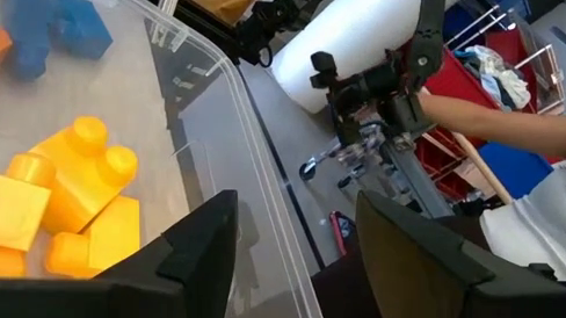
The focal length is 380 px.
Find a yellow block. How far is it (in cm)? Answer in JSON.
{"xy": [113, 231], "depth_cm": 26.4}
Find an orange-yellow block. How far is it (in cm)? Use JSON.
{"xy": [96, 170], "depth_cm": 27.7}
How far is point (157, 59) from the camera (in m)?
0.314
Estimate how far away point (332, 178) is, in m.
2.901
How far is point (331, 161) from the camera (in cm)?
305.7
